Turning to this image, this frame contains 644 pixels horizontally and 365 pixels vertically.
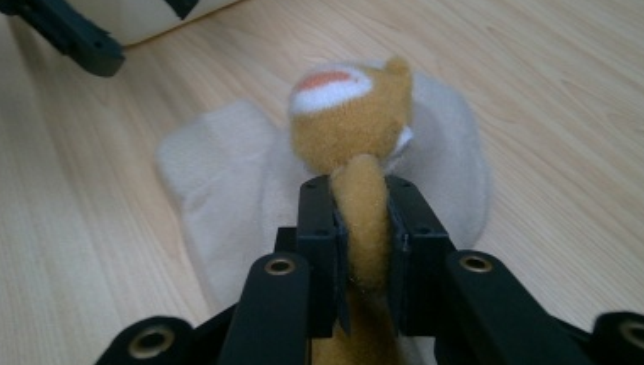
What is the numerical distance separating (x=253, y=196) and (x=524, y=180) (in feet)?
0.557

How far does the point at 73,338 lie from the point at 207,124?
139 mm

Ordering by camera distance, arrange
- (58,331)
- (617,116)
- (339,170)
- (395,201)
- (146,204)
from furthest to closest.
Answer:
(617,116)
(146,204)
(58,331)
(339,170)
(395,201)

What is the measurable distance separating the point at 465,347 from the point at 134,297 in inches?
7.45

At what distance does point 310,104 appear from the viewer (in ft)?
0.430

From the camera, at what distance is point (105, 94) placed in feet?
0.915

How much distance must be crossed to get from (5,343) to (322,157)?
198 millimetres

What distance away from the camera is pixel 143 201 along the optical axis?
0.760 feet

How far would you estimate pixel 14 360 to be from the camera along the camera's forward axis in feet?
0.610

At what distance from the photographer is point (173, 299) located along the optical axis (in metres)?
0.200

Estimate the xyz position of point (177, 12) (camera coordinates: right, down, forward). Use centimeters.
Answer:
(-8.7, -10.1, 21.8)

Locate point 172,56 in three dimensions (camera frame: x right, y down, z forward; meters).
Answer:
(-0.122, -0.102, 0.299)

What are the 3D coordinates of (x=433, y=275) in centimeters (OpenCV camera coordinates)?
(2.3, 1.9, 7.6)

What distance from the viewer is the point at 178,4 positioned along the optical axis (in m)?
0.213

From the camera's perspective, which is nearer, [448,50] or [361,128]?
[361,128]

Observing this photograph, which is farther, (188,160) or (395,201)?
(188,160)

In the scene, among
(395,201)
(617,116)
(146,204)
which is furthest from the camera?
(617,116)

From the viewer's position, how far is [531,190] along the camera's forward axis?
0.754 ft

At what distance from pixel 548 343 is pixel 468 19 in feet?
1.064

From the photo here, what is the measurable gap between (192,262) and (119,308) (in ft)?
0.142

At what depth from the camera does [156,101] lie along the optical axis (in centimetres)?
27.5

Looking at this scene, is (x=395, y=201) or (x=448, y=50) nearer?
(x=395, y=201)

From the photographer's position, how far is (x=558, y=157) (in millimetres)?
242
